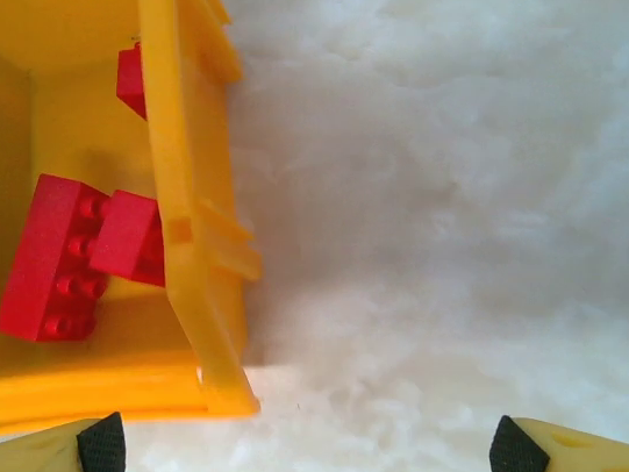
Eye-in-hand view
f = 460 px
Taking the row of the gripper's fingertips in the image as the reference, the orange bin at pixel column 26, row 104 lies above it.
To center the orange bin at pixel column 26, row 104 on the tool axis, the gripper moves 5.3 inches left and 1.9 inches up.
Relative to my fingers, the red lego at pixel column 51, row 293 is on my left.
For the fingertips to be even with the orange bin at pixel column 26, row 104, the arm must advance 6.5 inches.
